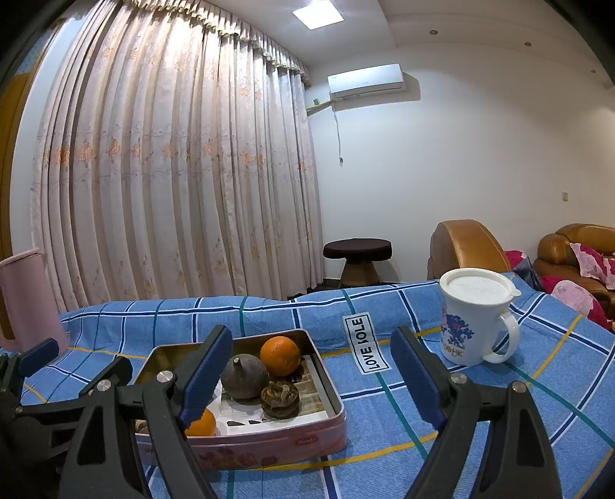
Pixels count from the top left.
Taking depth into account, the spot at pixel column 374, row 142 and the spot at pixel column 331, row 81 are 85 centimeters apart.
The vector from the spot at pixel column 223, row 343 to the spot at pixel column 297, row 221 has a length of 211 centimeters.
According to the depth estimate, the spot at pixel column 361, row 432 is 17 centimeters from the camera.
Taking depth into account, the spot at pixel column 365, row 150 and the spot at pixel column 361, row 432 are 250 centimeters apart.
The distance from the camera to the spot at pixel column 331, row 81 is 197 centimeters.
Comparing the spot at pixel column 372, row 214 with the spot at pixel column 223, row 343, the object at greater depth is the spot at pixel column 372, row 214.
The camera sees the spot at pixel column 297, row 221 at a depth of 216 centimeters.
